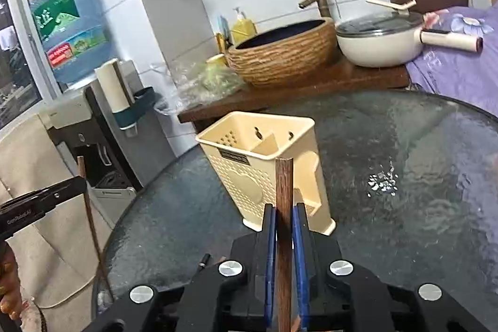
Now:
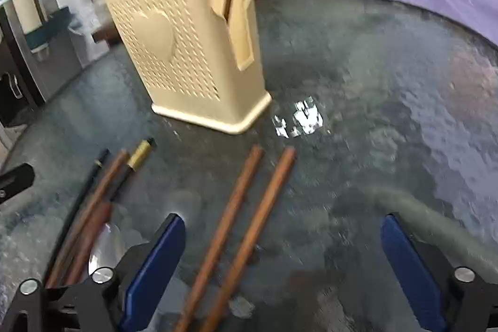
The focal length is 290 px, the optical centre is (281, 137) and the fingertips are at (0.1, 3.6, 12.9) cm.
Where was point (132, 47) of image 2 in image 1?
[228, 185]
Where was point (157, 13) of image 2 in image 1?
[248, 177]
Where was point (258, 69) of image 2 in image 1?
[325, 208]
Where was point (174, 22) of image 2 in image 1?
[262, 186]
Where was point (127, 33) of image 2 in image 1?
[224, 176]
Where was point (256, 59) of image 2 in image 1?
[323, 204]
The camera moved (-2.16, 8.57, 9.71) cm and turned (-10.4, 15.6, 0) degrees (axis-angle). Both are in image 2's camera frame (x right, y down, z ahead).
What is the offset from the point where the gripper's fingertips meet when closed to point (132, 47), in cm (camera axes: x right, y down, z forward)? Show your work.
In image 1: (228, 185)
Lens distortion: too large to triangulate
Depth ≈ 25.0 cm
Right of the camera ≈ -14.8 cm
Down from the camera ≈ -8.9 cm
From the fingertips = (right, down, depth) - fingertips = (-14.8, -8.9, 25.0) - (0.1, 3.6, 12.9) = (-14.9, -12.5, 12.1) cm
Between the fingers? no
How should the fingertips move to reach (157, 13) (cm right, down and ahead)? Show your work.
In image 1: (248, 177)
Lens distortion: too large to triangulate
Depth ≈ 19.9 cm
Right of the camera ≈ -9.8 cm
Down from the camera ≈ -9.8 cm
From the fingertips = (right, down, depth) - fingertips = (-9.8, -9.8, 19.9) - (0.1, 3.6, 12.9) = (-9.9, -13.4, 7.0) cm
Between the fingers? no
